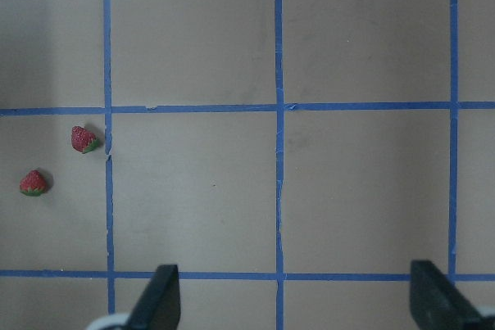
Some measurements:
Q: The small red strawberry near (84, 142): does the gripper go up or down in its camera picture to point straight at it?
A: up
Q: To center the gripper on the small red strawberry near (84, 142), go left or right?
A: left
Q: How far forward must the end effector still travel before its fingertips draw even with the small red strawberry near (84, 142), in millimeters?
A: 356 mm
